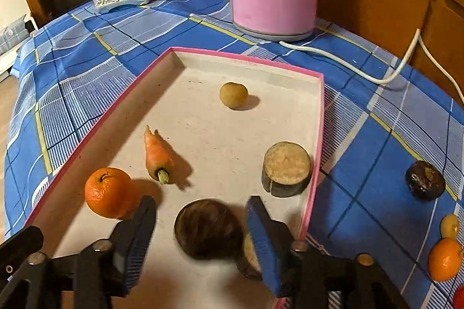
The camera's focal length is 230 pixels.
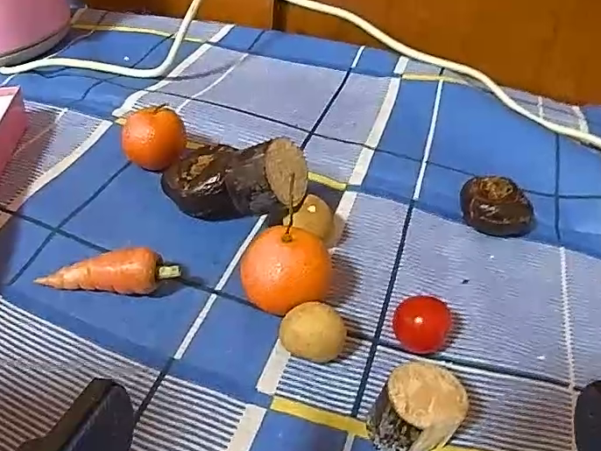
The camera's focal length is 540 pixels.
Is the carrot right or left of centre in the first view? left
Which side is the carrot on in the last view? left
